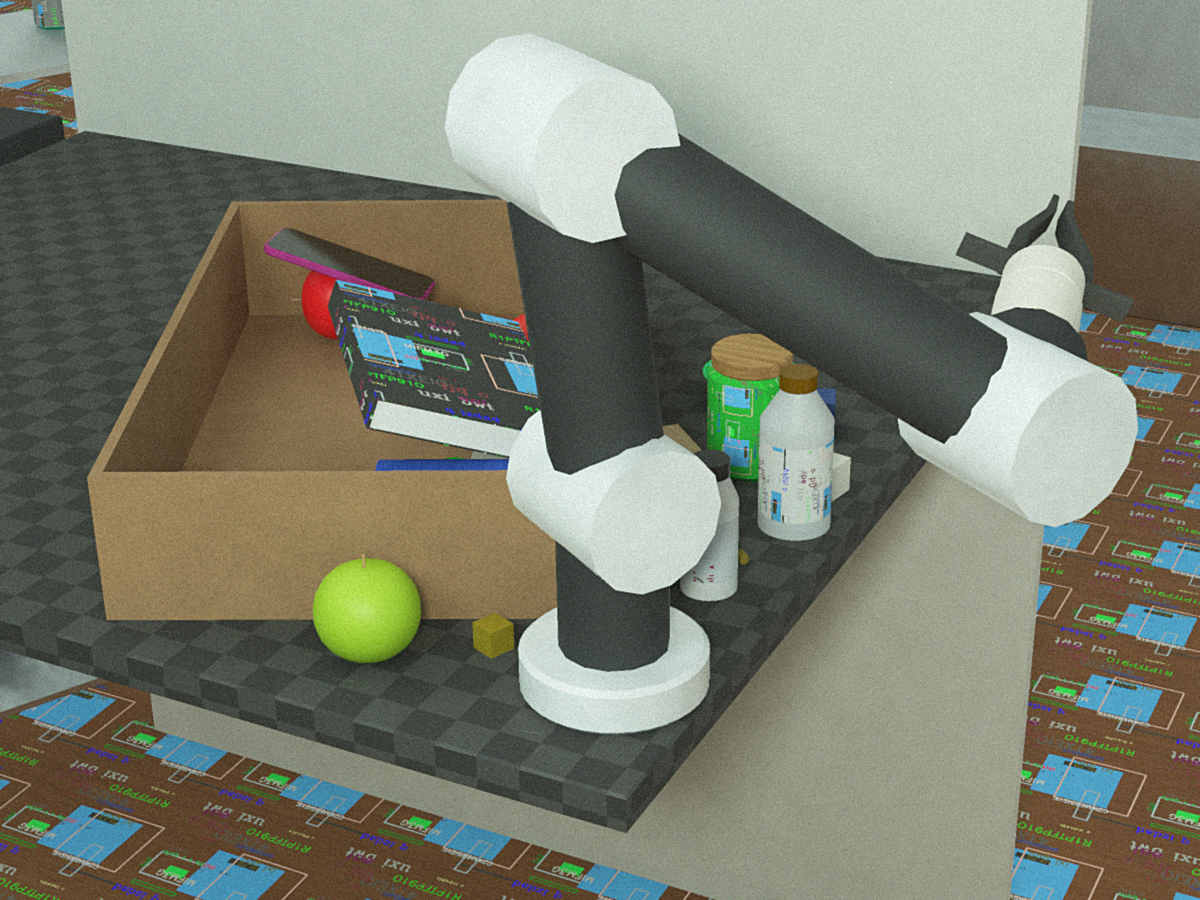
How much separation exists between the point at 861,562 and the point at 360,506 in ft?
3.274

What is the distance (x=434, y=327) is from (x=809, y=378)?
1.058 feet

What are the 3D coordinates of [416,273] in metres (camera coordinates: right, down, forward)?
(-0.177, -0.171, 2.010)

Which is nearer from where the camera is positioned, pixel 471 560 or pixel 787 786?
pixel 471 560

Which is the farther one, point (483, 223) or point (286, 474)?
point (483, 223)

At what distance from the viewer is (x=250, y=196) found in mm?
2424

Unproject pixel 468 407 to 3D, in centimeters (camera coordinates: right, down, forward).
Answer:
(-10.0, -3.2, 158.6)

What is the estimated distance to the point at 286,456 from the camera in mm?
1800

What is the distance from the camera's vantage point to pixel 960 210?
215.8 centimetres

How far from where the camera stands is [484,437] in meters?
1.578

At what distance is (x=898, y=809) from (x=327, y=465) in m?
1.026

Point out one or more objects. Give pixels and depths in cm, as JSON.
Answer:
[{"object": "cube", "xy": [493, 635], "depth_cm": 149.9}, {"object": "jar", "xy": [742, 397], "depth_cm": 171.2}]

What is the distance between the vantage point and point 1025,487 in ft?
4.126

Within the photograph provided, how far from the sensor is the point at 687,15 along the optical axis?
2.210 m

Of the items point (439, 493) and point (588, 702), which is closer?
point (588, 702)

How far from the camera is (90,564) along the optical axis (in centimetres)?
163.9

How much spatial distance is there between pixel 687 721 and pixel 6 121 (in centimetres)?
248.1

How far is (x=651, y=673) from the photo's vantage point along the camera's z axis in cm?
142.0
